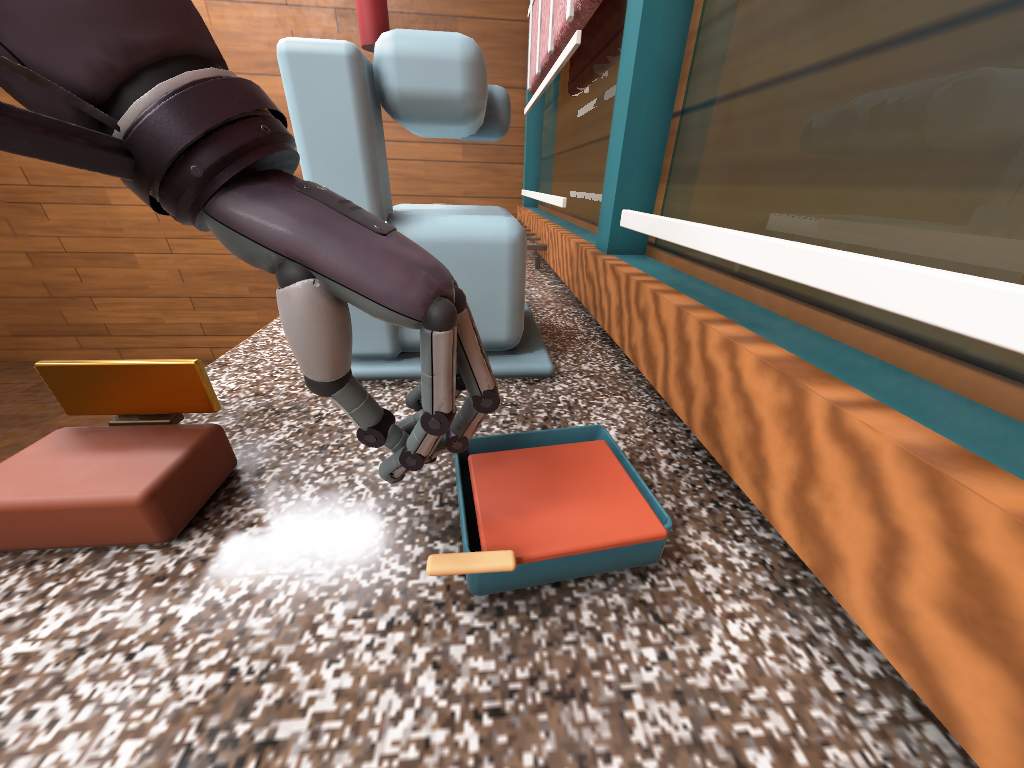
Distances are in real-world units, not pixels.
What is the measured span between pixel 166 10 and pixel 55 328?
146.13 inches

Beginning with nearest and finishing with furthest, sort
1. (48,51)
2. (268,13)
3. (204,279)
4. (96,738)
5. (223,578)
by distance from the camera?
(48,51) → (96,738) → (223,578) → (268,13) → (204,279)

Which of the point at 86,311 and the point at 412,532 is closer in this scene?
the point at 412,532

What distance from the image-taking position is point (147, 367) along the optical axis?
29.1 centimetres

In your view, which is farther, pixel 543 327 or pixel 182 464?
pixel 543 327

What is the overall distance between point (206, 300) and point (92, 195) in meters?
0.72

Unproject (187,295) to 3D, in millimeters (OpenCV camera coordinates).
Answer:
(-2120, -578, 2389)

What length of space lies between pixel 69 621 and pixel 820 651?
0.45 m

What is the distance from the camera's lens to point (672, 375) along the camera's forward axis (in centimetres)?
38.9

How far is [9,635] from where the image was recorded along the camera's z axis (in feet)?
0.69

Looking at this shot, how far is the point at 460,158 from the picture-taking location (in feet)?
7.05

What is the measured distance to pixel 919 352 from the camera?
24.5 cm

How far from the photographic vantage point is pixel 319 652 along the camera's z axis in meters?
0.21

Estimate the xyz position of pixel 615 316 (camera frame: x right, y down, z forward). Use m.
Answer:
(0.155, -0.101, 0.548)

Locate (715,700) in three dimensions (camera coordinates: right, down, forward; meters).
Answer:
(0.108, 0.167, 0.193)

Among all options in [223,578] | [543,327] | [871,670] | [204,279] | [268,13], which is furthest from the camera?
[204,279]

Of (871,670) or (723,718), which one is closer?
(723,718)

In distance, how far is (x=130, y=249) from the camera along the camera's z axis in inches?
87.94

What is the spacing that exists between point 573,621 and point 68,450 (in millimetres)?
390

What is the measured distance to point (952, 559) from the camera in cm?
15.9

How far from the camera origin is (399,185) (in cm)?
218.9

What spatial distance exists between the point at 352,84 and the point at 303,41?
50 mm

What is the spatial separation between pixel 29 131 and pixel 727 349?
0.37m
